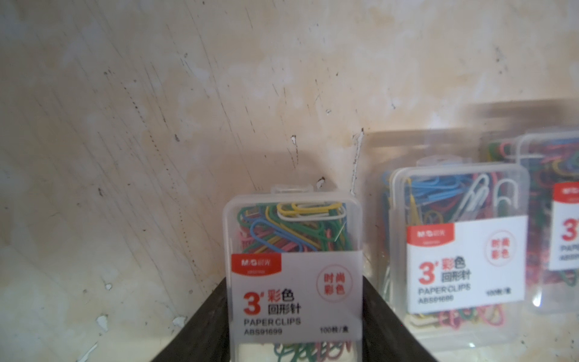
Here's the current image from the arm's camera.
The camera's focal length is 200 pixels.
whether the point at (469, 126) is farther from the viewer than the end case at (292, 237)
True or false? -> true
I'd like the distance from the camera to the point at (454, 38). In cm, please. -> 9.1 cm
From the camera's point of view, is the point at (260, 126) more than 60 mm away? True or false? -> true
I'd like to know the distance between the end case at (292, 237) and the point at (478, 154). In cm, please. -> 9.7 cm
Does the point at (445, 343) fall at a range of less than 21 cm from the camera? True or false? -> true
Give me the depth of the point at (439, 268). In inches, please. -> 2.9 in
